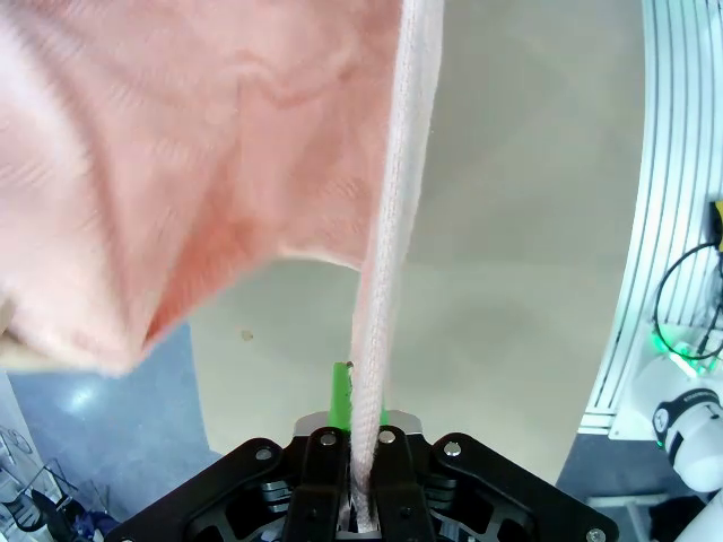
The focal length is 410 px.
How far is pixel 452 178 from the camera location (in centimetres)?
45.7

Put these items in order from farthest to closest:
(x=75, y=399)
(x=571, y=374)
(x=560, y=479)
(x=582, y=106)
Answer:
(x=75, y=399)
(x=560, y=479)
(x=571, y=374)
(x=582, y=106)

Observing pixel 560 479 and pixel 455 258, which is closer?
pixel 455 258

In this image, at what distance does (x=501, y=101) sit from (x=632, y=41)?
0.643 feet

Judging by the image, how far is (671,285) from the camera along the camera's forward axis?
549 mm

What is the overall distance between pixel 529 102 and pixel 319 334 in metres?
0.40

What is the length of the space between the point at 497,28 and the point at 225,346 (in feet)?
1.87

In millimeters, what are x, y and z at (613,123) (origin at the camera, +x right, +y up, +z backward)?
(297, 180, -392)

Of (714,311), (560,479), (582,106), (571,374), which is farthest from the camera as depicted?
(560,479)

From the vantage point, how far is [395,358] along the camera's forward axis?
54.0 cm

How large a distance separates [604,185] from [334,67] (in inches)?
13.14

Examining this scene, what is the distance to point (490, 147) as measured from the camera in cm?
43.6

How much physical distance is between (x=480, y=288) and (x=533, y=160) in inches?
6.54

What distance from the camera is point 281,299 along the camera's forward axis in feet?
1.80

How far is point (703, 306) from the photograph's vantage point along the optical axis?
0.54m

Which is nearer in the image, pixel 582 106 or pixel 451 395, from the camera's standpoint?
pixel 582 106

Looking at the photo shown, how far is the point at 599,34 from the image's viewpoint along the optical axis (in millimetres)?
363

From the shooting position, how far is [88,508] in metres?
2.45

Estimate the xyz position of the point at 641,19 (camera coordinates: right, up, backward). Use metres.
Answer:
(0.342, 0.314, -0.340)

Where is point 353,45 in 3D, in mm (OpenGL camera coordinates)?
(-7, 240, -378)

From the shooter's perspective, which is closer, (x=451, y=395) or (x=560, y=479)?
(x=451, y=395)

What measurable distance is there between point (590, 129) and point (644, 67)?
118 millimetres

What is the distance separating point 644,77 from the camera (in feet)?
1.19
